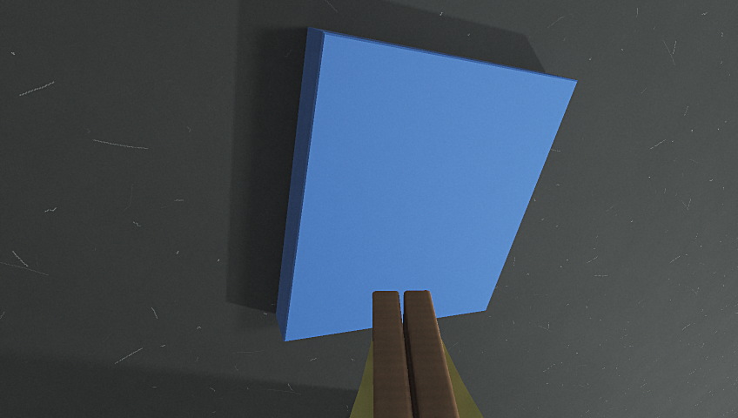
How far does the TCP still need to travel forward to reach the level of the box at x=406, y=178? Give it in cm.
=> 11.4 centimeters
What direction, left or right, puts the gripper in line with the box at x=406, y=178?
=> Right
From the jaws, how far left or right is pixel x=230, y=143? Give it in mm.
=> Left 74 millimeters
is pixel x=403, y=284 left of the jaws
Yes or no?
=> No
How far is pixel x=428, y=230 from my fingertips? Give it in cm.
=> 13.3 centimeters
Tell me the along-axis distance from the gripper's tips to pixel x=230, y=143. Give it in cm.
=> 10.3 centimeters
